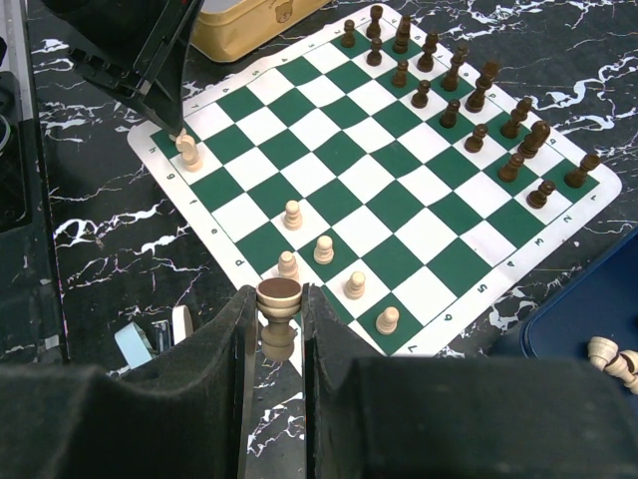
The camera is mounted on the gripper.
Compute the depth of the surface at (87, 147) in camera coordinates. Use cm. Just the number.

40.6

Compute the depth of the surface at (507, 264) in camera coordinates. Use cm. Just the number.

35.3

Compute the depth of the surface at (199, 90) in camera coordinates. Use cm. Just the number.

44.2

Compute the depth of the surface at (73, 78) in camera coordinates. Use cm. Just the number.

44.9

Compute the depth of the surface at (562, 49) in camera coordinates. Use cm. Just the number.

48.3

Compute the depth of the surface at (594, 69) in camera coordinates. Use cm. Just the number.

47.0

